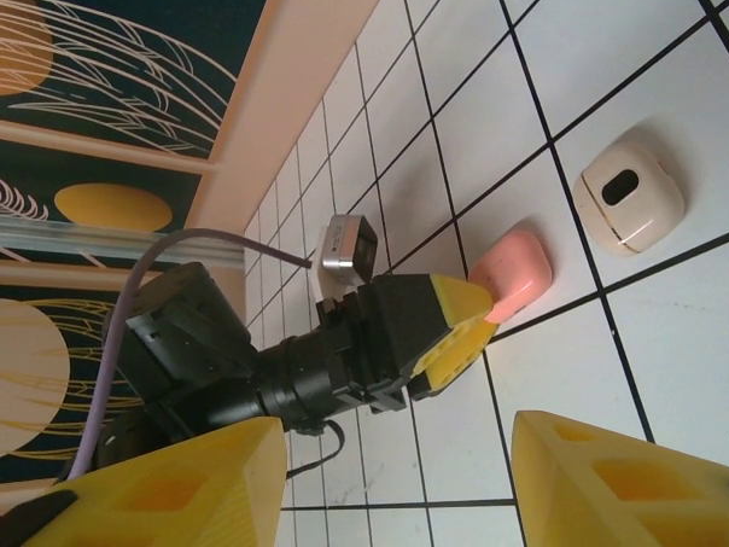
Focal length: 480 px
I need to know whether the salmon-pink charging case at 513,269 is less than 9 cm from the hand's fingertips. Answer yes or no.

no

